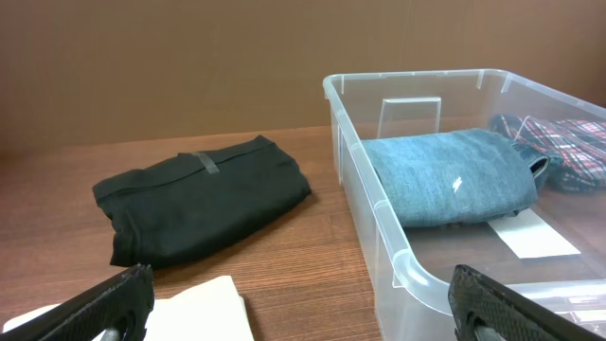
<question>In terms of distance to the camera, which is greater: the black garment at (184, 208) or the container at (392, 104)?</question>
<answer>It's the container.</answer>
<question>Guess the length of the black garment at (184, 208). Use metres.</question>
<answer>I'd say 0.221 metres.</answer>
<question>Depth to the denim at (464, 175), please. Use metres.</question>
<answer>Roughly 0.345 metres from the viewpoint.</answer>
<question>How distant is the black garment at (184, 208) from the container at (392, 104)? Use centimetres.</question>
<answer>About 32.8 centimetres, straight-line.</answer>
